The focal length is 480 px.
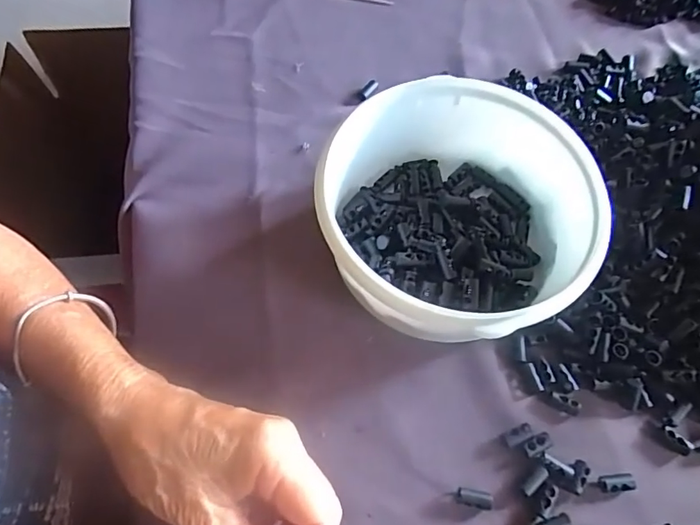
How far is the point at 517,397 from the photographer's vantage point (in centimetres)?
29.9

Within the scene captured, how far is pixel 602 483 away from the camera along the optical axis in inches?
10.94

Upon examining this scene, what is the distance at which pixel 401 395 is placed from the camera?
29.4cm

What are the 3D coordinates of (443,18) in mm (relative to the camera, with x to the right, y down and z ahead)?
(84, -219, 434)

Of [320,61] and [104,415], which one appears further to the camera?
[320,61]

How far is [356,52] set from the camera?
422 mm

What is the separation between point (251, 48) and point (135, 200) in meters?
0.17

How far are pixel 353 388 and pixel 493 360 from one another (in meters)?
0.09

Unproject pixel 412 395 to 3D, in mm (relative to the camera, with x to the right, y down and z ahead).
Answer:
(38, 81, 295)

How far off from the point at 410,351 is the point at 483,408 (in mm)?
55

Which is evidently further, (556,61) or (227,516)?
(556,61)

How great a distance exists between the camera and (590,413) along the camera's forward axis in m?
0.29

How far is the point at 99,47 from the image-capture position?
0.71m

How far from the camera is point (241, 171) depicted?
0.35 m

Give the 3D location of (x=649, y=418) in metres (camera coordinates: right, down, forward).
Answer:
(0.184, 0.096, 0.297)

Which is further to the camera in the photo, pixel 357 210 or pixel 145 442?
pixel 357 210

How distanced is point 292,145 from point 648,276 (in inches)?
10.20

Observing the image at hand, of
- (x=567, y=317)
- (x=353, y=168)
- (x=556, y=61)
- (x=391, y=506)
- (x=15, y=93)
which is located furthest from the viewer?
(x=15, y=93)

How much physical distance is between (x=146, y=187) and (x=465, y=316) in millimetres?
240

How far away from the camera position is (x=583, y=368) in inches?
11.81

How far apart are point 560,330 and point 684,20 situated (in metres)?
0.34

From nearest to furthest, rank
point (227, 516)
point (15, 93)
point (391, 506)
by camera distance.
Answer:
point (227, 516) < point (391, 506) < point (15, 93)

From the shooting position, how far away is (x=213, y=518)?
0.21 m
